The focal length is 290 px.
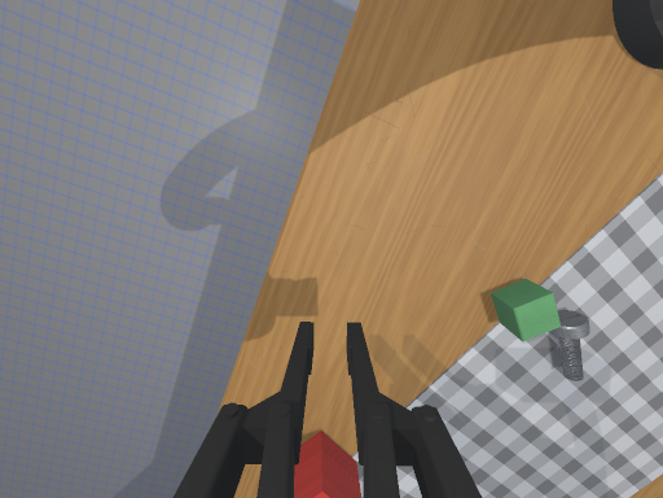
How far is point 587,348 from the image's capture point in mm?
225

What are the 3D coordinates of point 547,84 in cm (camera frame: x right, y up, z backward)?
(13.1, 9.9, -17.4)

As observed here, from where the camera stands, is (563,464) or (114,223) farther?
(114,223)

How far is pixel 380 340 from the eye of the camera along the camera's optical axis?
8.48 inches

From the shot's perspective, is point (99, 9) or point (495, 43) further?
point (99, 9)

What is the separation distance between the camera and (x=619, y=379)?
9.25 inches

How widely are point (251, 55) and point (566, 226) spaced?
3.055 feet

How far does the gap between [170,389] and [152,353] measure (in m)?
0.171

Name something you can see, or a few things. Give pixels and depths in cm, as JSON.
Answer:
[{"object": "block", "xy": [325, 471], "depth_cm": 20.4}, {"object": "bolt", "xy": [570, 343], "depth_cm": 20.4}]

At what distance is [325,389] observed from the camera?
22.5cm

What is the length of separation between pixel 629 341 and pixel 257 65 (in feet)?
3.225

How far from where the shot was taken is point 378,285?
204 mm

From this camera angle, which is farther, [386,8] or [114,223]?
[114,223]

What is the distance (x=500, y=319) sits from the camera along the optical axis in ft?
0.689

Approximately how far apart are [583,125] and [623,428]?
26.2 centimetres

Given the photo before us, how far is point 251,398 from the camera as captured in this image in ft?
0.733

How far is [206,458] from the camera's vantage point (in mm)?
71

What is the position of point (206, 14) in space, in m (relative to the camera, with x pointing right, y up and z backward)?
(-0.351, 0.657, -0.807)
